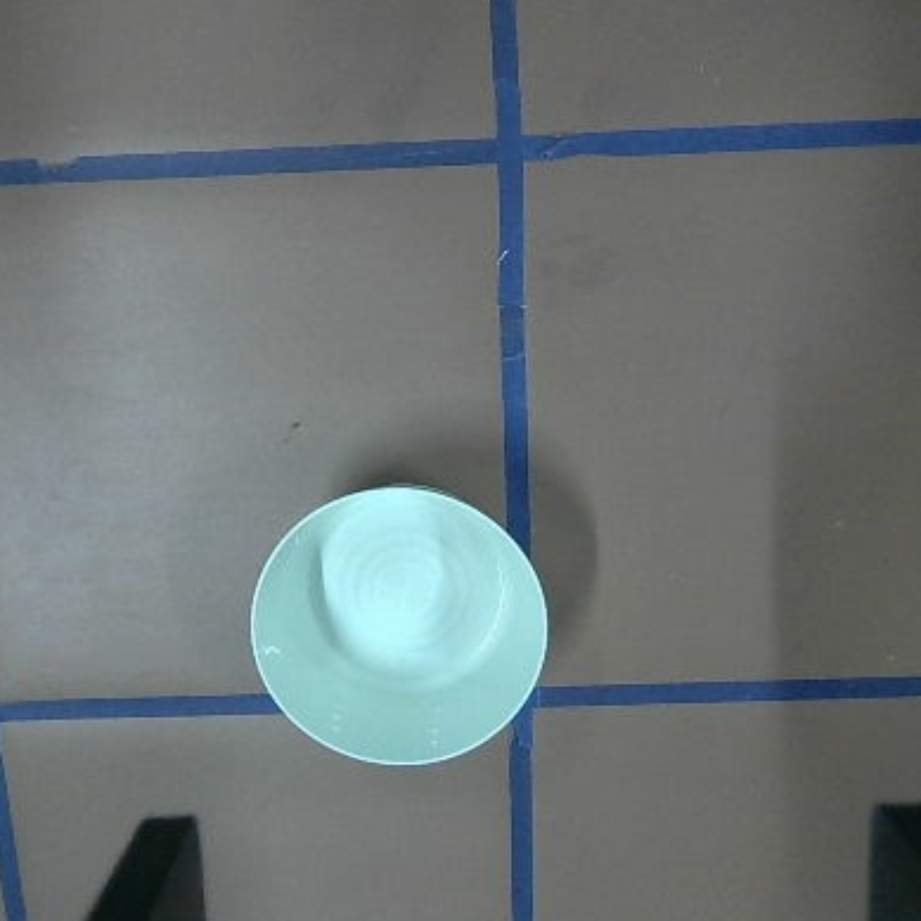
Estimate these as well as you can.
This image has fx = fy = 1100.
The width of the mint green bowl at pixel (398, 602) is 12 centimetres.
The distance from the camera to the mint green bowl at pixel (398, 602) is 48 centimetres.
